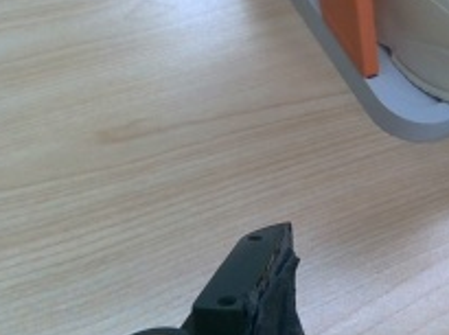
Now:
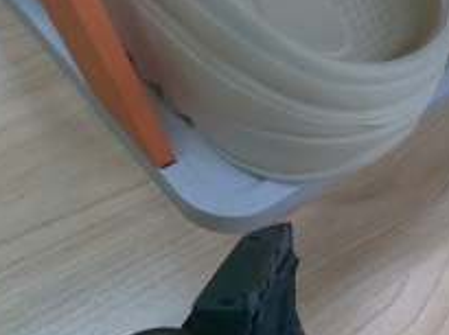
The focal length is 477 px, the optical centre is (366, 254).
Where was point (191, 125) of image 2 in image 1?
[389, 53]
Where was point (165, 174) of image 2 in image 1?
[368, 82]
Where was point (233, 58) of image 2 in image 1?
out of view
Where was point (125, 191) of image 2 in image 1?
[331, 95]
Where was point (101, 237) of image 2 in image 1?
[312, 123]
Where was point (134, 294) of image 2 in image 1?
[332, 166]
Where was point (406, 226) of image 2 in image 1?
out of view
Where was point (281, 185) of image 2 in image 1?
out of view
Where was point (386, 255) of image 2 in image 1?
out of view
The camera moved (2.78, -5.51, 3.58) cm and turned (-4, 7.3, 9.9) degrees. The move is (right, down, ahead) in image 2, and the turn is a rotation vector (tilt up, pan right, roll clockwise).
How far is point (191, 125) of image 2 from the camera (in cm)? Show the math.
Same point in image 1: (389, 53)
Lens distortion: small
Without the rotation = (389, 53) rotated by (4, -7.3, -9.9) degrees = (289, 15)
Shift in y = 15 - 125 = -110 px
Pixels from centre = 15 - 254 = -239 px
Depth = (focal length * move down - pixels from centre * move ahead) / shift = (477 * (-5.51) - (-239) * 3.58) / (-110) = (-2628.27 - (-855.62)) / (-110) = -1772.65 / (-110) = 16.1 cm
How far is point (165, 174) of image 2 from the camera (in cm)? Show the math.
Same point in image 1: (368, 82)
Lens distortion: small
Without the rotation = (368, 82) rotated by (4, -7.3, -9.9) degrees = (272, 49)
Shift in y = 49 - 174 = -125 px
Pixels from centre = 49 - 254 = -205 px
Depth = (focal length * move down - pixels from centre * move ahead) / shift = (477 * (-5.51) - (-205) * 3.58) / (-125) = (-2628.27 - (-733.9)) / (-125) = -1894.37 / (-125) = 15.2 cm
